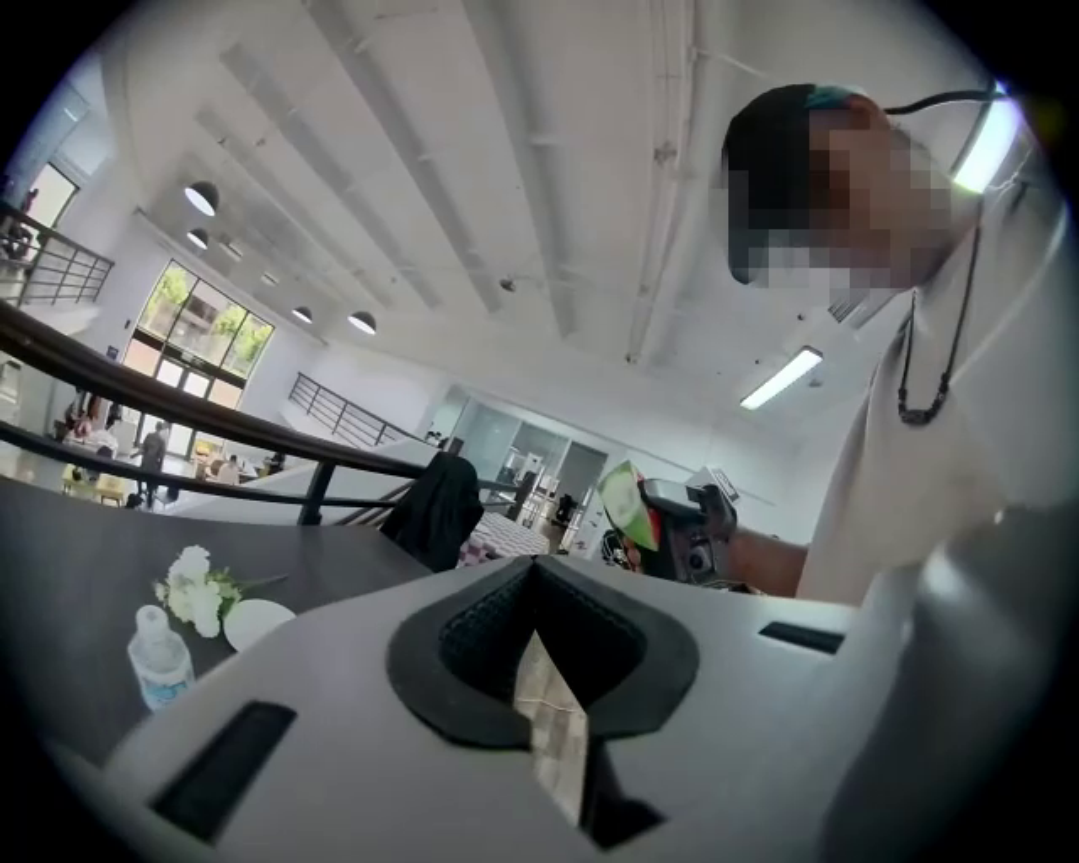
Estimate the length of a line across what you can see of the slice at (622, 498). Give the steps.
True span ≈ 7.6 cm
Endpoints: (613, 469), (636, 544)
Span in pixels = sqrt((636 - 613)^2 + (544 - 469)^2) = 78 px
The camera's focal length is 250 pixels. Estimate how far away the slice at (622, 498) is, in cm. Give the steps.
Depth = focal length * true span / span in pixels = 250 * 7.6 / 78 = 24.4 cm
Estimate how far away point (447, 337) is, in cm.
437.6
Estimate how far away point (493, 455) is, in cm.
493.0
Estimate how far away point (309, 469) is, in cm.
180.7
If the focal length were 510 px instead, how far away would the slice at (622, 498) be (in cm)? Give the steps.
Depth = focal length * true span / span in pixels = 510 * 7.6 / 78 = 49.7 cm
